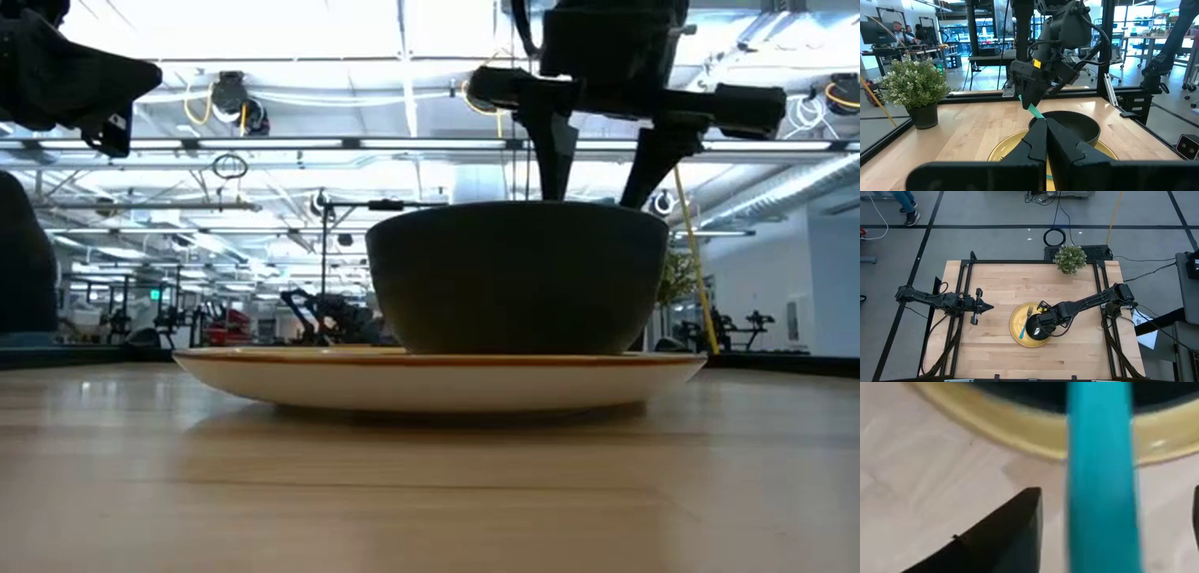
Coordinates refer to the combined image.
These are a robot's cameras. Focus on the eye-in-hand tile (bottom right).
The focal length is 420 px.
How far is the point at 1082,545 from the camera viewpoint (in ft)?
0.327

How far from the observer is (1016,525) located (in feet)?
0.269

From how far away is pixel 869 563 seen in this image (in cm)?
23.8

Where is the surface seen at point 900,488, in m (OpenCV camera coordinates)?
(-0.062, 0.005, 0.213)

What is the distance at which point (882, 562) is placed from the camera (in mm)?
240

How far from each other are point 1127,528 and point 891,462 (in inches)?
5.40

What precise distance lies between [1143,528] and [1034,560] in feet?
0.639

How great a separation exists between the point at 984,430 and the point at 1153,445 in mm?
83

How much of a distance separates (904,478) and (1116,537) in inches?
5.44

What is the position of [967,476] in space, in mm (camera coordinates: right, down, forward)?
(-31, -1, 218)

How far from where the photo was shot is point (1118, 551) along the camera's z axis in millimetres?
98

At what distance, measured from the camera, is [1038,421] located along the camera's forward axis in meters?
0.181

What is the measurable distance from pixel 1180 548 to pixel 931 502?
0.181 metres

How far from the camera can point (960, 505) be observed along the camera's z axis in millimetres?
229

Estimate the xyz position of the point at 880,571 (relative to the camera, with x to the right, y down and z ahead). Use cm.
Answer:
(-8.0, 5.0, 24.3)

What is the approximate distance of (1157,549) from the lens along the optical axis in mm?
293

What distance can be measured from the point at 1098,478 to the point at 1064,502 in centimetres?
14.5

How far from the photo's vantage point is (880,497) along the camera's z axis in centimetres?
21.4
